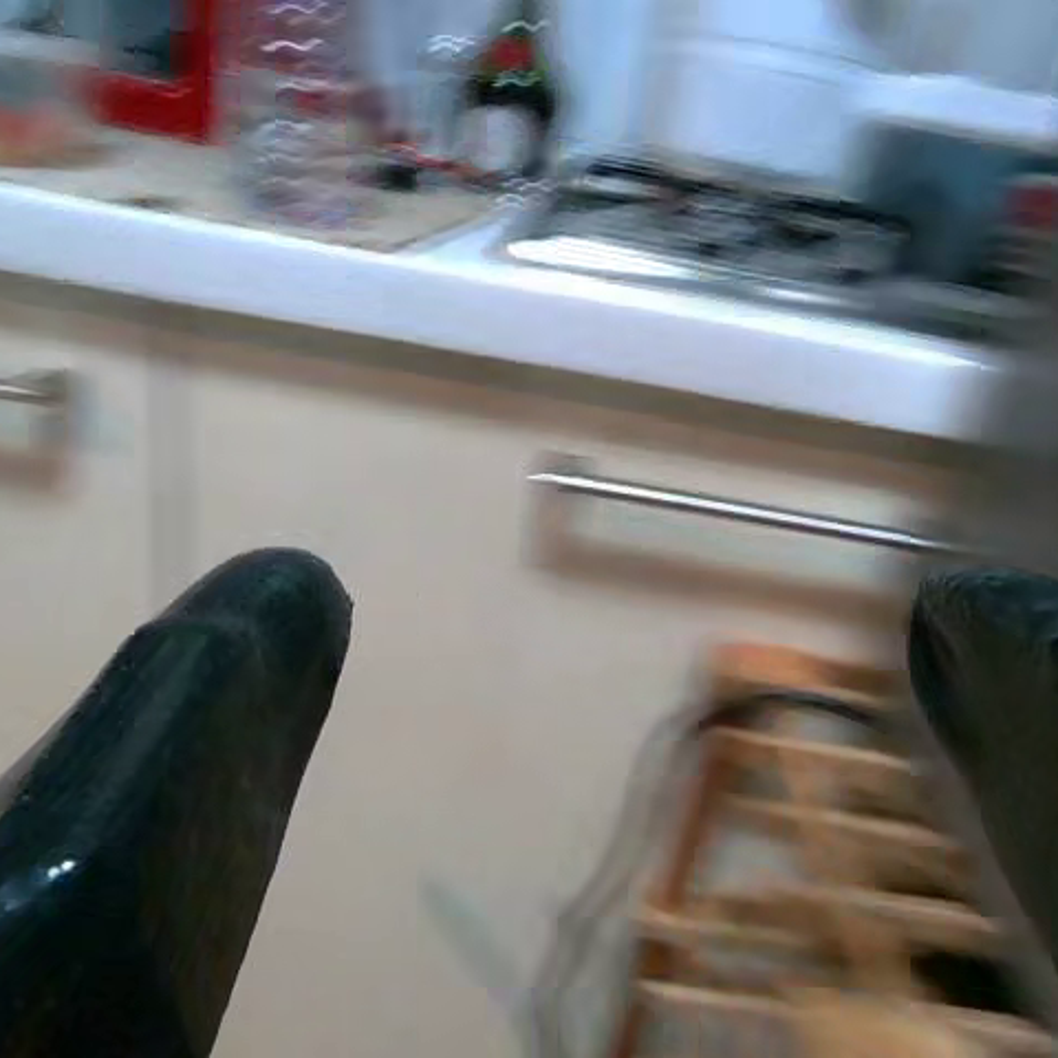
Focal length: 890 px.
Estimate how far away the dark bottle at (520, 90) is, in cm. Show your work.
True size ≈ 8.1 cm
Opposite edges: (466, 90), (554, 90)
Apparent size = 554 − 466 = 88 px
Distance = focal length × true size / apparent size = 890 × 8.1 / 88 = 81.9 cm
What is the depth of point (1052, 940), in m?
0.077
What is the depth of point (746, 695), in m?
0.456
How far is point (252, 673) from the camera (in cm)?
7.4
